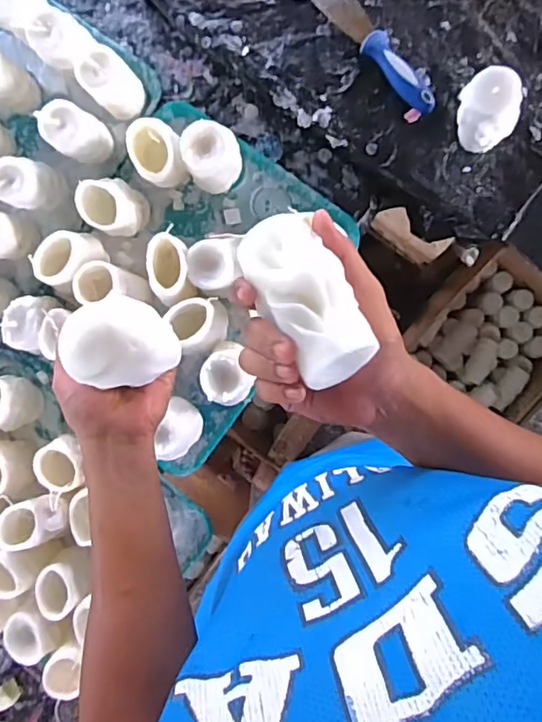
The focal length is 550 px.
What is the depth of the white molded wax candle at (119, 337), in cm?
46.6
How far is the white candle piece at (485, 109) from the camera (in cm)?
63.6
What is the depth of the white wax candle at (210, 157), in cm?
72.1
